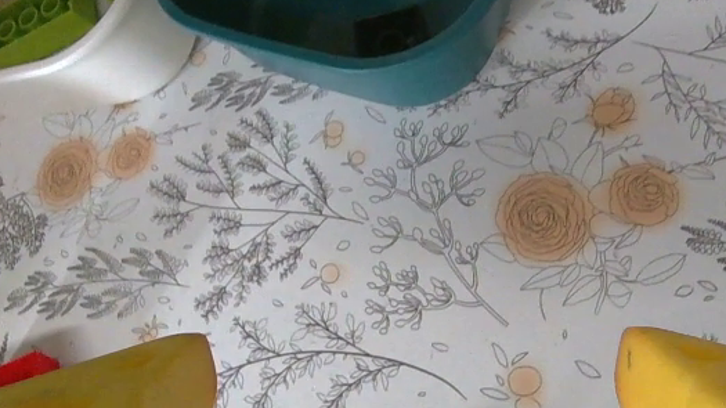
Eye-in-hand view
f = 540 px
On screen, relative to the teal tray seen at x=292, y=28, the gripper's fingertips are lower.
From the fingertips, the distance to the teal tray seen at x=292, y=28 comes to 23 centimetres.
